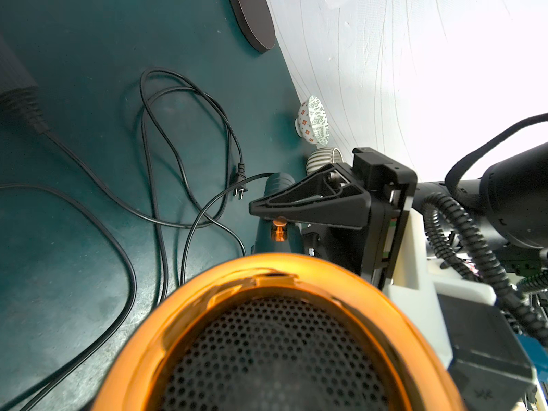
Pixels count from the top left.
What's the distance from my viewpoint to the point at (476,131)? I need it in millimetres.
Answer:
The point at (476,131) has a depth from the camera of 554 millimetres.
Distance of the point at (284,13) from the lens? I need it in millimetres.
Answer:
From where the picture was taken, the point at (284,13) is about 568 millimetres away.
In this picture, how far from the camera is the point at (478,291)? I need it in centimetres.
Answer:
From the viewpoint of this photo, the point at (478,291) is 8.9 centimetres away.
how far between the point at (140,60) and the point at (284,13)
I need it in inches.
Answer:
The vector from the point at (140,60) to the point at (284,13) has a length of 18.0 inches.
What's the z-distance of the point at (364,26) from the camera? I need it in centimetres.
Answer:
The z-distance from the camera to the point at (364,26) is 52.5 centimetres.
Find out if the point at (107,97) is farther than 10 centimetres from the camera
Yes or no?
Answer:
yes
